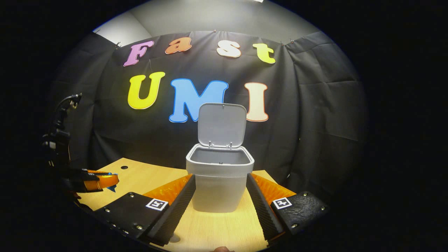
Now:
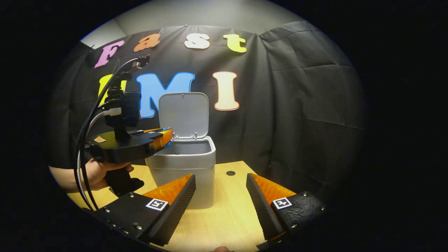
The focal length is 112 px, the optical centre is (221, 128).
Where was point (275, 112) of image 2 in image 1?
[299, 125]
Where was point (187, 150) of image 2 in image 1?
[222, 158]
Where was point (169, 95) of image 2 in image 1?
[209, 105]
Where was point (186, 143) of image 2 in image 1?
[221, 151]
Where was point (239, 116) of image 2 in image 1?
[267, 127]
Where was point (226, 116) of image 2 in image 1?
[255, 127]
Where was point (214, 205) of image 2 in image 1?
[237, 209]
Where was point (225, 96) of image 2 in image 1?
[255, 107]
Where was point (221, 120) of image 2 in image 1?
[249, 130]
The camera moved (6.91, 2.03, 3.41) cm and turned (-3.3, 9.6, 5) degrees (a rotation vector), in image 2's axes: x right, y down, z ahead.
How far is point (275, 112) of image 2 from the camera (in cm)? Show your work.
In image 1: (299, 125)
Lens distortion: too large to triangulate
Depth ≈ 75.2 cm
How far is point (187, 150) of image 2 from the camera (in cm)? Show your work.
In image 1: (222, 158)
Lens distortion: small
With the camera's turn undone = (222, 158) rotated by (3.3, -9.6, -5) degrees = (206, 152)
Disparity in x = 206 - 187 = 19 px
Pixels from centre = 206 - 221 = -15 px
Depth = (focal length * move right - pixels from centre * move ahead) / disparity = (112 * 6.91 - (-15) * 3.41) / 19 = (773.92 - (-51.15)) / 19 = 825.07 / 19 = 43.4 cm
